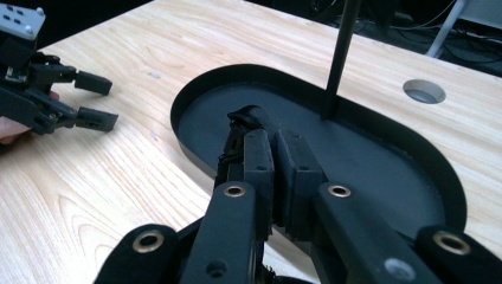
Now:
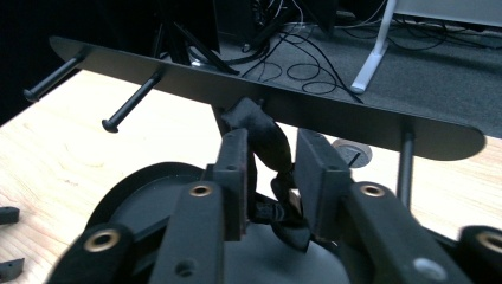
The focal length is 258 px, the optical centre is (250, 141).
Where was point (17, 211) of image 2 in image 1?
[110, 84]
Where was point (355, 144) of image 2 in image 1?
[425, 90]
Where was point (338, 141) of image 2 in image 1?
[409, 83]
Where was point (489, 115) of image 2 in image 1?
out of view
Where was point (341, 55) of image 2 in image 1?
hidden
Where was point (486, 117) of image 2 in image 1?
out of view
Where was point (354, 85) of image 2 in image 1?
hidden
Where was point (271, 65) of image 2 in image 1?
hidden
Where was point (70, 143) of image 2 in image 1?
[152, 48]
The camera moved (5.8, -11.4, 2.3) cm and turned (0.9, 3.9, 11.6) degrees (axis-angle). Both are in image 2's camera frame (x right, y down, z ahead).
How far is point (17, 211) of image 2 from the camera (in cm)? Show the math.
Match in image 1: (110, 84)
Lens distortion: small
With the camera's turn undone = (110, 84) rotated by (-0.9, -3.9, -11.6) degrees = (78, 118)
Shift in y = 118 − 211 = -93 px
Pixels from centre = 118 − 141 = -23 px
Depth = (focal length × move down − pixels from centre × move ahead) ÷ shift = (258 × (-11.4) − (-23) × 2.3) ÷ (-93) = (-2941.2 − (-52.9)) ÷ (-93) = -2888.3 ÷ (-93) = 31.1 cm
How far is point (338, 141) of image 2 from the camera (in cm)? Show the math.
Match in image 1: (409, 83)
Lens distortion: small
With the camera's turn undone = (409, 83) rotated by (-0.9, -3.9, -11.6) degrees = (372, 61)
Shift in y = 61 − 141 = -80 px
Pixels from centre = 61 − 141 = -80 px
Depth = (focal length × move down − pixels from centre × move ahead) ÷ shift = (258 × (-11.4) − (-80) × 2.3) ÷ (-80) = (-2941.2 − (-184)) ÷ (-80) = -2757.2 ÷ (-80) = 34.5 cm
